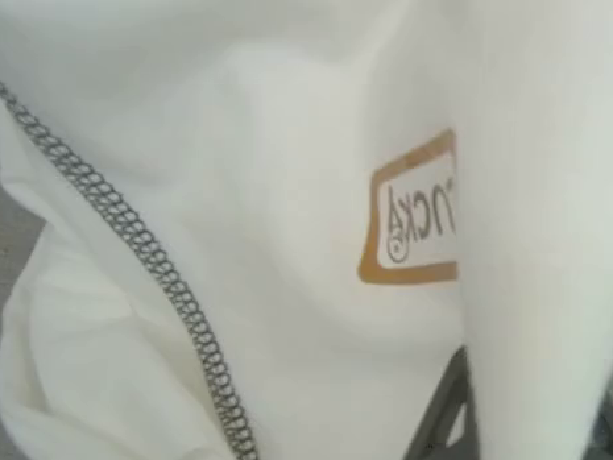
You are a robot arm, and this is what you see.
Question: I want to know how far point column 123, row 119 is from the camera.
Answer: 15.3 cm

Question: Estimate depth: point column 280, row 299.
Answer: 14.0 cm

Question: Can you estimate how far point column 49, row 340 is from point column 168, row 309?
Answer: 3.0 cm

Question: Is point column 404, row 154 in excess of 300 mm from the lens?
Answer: nope

